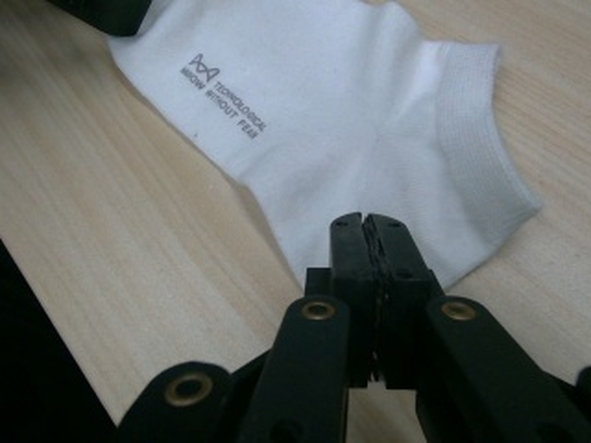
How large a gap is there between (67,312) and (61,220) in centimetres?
3.3

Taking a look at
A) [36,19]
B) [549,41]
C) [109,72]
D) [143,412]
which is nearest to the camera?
[143,412]

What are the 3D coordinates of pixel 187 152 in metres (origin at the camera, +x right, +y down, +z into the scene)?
(-0.037, -0.024, 0.143)

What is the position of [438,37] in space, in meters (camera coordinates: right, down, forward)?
(0.051, -0.065, 0.138)

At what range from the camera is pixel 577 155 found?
0.113 meters

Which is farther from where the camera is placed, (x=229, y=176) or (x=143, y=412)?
(x=229, y=176)

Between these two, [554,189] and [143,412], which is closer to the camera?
[143,412]

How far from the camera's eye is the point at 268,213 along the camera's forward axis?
0.128m

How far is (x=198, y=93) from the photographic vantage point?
151 millimetres

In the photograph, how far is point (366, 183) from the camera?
12.4 cm

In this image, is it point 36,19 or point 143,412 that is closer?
point 143,412

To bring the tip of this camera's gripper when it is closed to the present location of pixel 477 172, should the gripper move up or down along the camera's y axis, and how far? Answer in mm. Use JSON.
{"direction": "up", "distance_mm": 24}

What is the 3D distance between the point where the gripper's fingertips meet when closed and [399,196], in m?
0.023

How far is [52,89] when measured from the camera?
0.167 meters

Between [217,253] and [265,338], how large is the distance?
0.031 metres

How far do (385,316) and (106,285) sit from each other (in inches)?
3.76

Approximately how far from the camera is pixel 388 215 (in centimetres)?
11.9

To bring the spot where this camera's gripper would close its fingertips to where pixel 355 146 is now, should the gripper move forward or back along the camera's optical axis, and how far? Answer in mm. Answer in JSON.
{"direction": "forward", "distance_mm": 19}

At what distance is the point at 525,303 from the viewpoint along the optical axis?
0.336 ft

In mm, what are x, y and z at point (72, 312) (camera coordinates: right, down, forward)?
(-69, 28, 130)

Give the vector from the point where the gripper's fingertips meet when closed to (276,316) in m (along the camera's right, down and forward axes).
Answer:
(-0.024, 0.019, 0.005)

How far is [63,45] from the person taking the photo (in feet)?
0.575

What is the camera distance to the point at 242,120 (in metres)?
0.143

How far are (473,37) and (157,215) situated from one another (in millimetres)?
125

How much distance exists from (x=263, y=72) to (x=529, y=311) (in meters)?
0.118

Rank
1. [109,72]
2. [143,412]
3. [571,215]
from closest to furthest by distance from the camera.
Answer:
[143,412] → [571,215] → [109,72]

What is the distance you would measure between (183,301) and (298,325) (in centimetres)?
6.7
